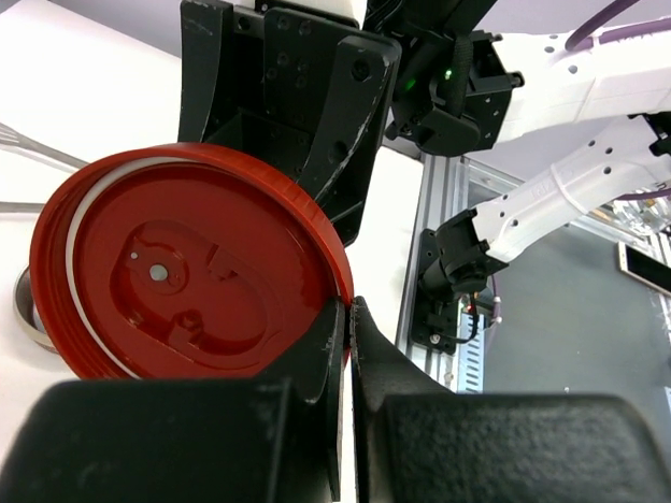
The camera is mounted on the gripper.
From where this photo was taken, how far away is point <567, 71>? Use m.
Depth: 0.288 m.
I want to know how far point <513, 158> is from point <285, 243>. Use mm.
That's roughly 741 mm.
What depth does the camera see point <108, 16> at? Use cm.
It's about 70.9 cm away.
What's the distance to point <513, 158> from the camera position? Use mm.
The depth is 774 mm.
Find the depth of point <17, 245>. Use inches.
Roughly 18.7 in from the viewpoint.
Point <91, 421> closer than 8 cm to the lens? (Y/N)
Y
